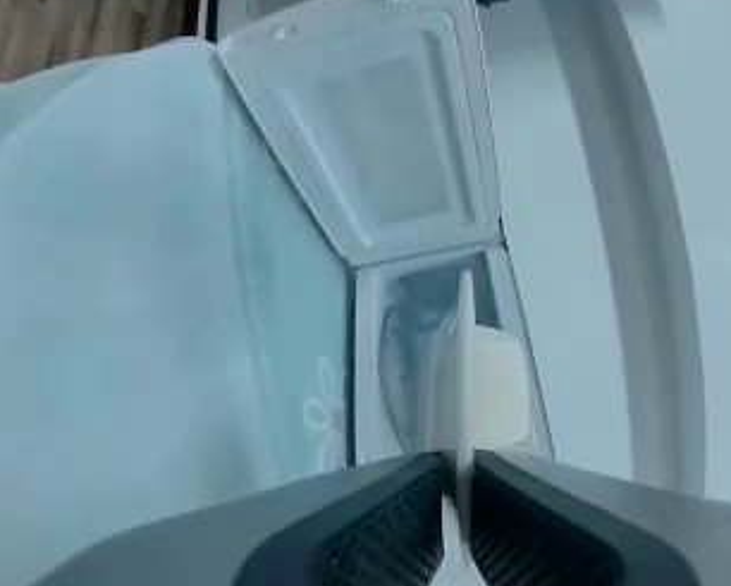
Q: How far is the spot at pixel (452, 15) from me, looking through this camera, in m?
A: Looks like 0.261 metres.
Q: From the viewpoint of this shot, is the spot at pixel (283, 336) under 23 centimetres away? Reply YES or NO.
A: NO
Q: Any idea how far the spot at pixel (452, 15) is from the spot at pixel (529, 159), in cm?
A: I get 73.7 centimetres.
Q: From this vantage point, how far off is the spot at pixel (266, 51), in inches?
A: Approximately 12.1 inches.
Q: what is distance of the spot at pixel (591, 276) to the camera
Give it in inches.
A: Close to 33.7 inches.
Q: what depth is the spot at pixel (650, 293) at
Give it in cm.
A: About 80.6 centimetres.
